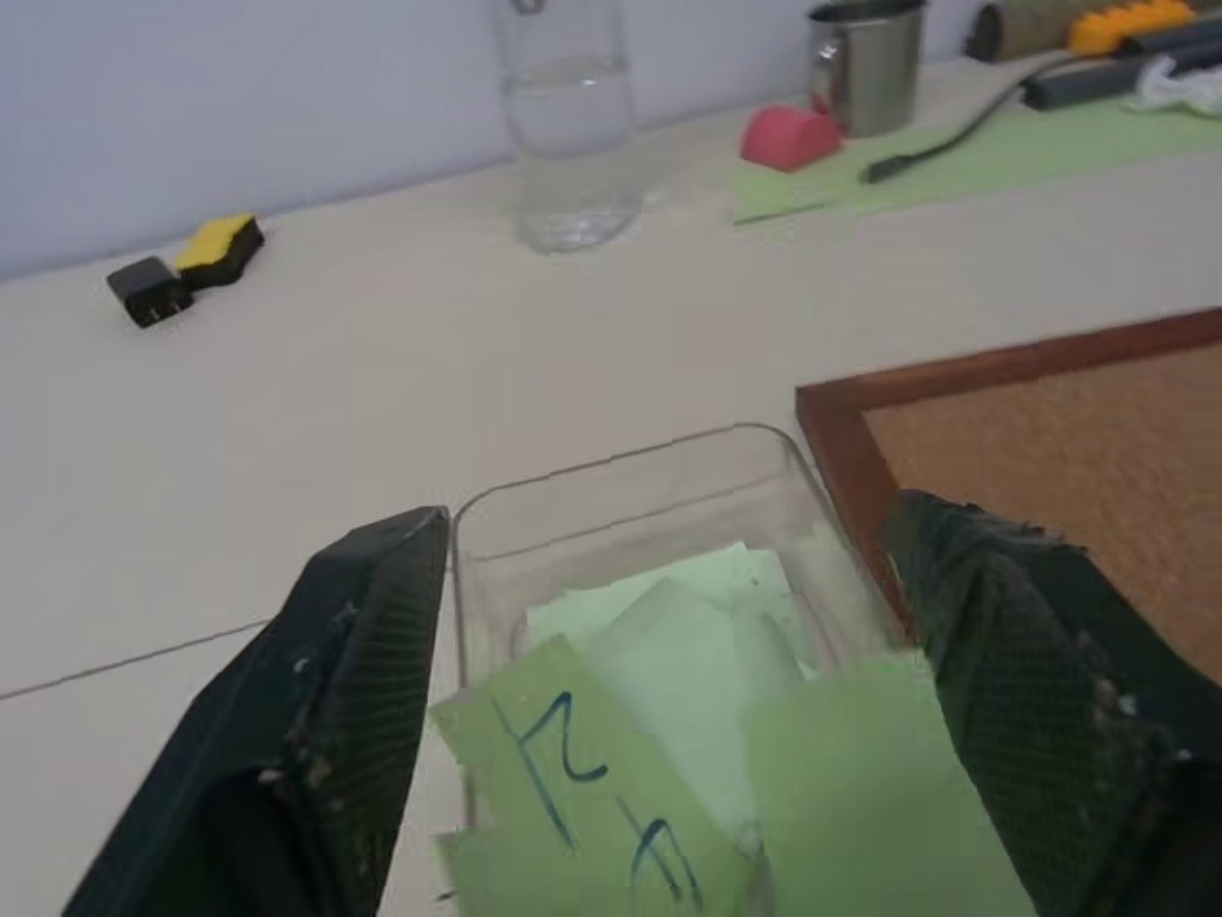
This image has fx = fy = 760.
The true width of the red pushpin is 5.9 cm.
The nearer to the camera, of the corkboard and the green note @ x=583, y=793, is the green note.
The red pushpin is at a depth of 46.6 cm.
